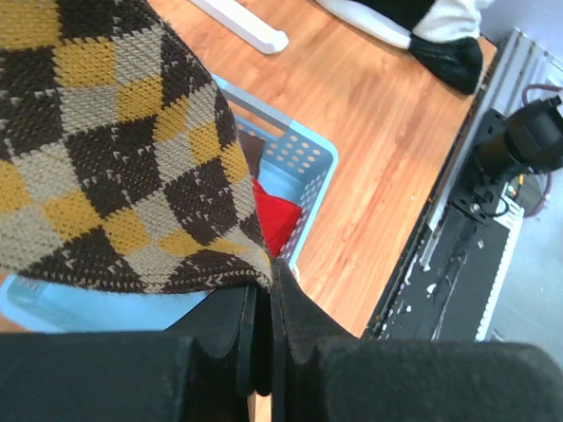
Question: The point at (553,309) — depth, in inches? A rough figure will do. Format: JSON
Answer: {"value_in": 23}

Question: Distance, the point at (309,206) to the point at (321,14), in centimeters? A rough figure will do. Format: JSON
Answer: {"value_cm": 35}

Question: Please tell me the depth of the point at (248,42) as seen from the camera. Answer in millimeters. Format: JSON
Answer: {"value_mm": 563}

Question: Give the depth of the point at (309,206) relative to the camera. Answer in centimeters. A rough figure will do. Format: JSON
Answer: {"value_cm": 44}

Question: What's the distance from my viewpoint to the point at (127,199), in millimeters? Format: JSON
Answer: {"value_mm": 102}

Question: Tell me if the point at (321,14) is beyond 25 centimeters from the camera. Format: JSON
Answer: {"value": true}

